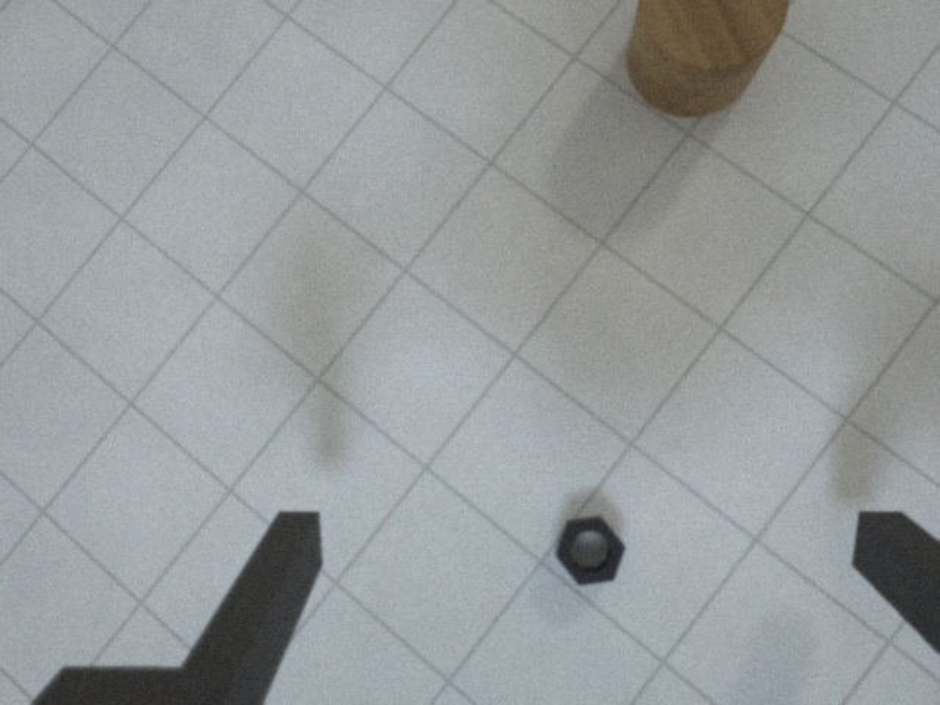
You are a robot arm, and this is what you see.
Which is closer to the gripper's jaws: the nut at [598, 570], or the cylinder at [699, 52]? The nut
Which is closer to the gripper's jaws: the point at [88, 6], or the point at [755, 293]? The point at [755, 293]
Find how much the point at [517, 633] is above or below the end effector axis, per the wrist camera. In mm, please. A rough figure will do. Down by 28 mm
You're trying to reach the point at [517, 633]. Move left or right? Left
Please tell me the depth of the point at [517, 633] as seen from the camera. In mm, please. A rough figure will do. 151 mm
